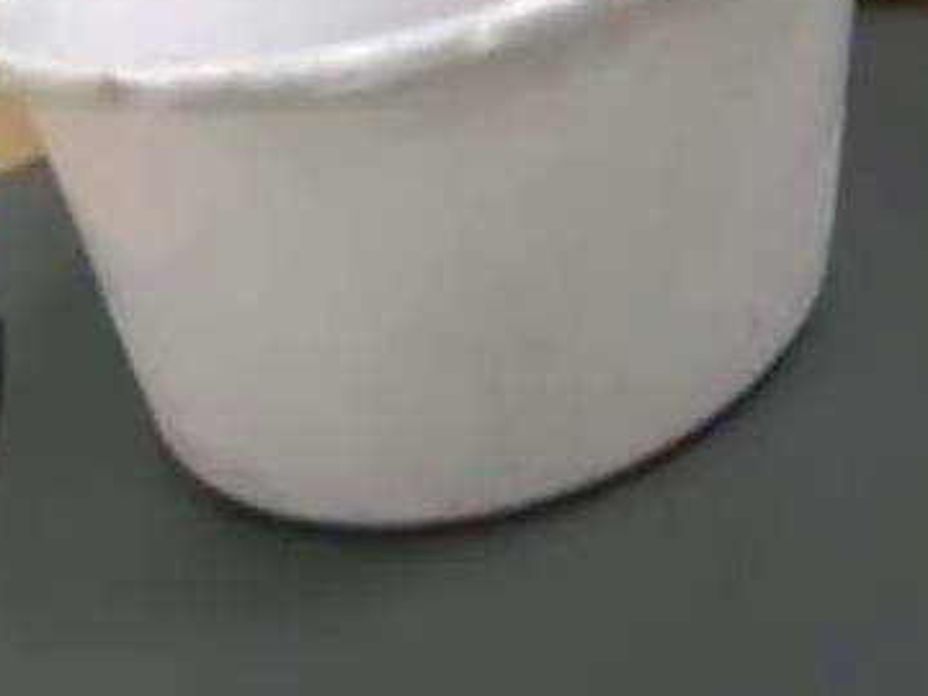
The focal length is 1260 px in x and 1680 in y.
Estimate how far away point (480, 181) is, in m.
0.231
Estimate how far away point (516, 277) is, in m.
0.242
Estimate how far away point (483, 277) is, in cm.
24.1
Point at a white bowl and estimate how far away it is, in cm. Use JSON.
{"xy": [436, 101], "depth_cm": 22.2}
